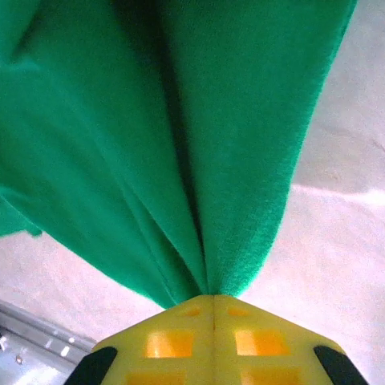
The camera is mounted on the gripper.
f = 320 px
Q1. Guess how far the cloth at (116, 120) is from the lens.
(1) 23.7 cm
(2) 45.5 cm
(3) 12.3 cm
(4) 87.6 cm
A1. 3

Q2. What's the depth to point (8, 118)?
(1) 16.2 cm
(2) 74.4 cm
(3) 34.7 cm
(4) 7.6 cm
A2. 1

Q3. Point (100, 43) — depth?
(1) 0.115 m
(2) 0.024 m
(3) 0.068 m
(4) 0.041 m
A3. 1

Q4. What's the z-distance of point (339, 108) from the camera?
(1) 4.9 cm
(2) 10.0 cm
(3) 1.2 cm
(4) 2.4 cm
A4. 2

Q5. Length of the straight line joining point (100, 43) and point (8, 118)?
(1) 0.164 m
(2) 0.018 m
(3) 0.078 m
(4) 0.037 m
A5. 3

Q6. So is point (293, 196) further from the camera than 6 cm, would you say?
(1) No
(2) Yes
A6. 2

